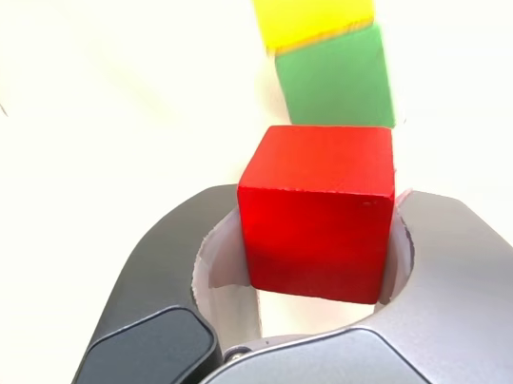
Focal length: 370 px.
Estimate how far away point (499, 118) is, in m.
0.173
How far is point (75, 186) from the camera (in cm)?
24.4
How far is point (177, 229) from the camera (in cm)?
9.6
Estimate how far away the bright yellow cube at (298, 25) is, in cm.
12.8
